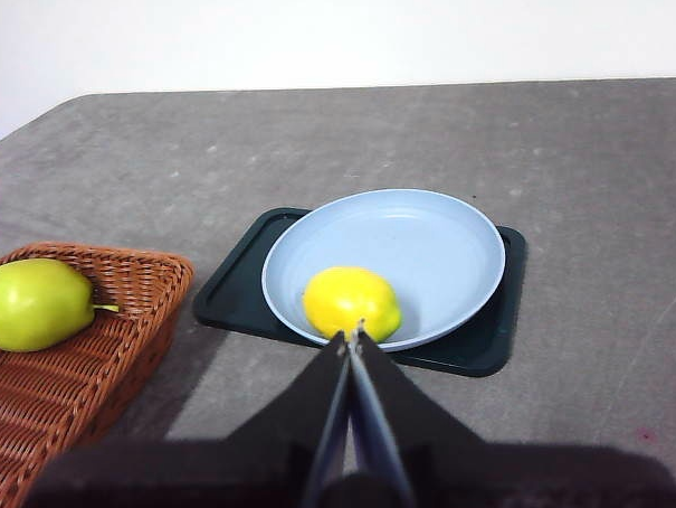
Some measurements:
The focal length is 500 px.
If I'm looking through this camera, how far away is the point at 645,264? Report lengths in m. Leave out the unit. 0.402
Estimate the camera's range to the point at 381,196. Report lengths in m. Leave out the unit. 0.485
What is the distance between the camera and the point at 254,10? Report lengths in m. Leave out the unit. 0.759
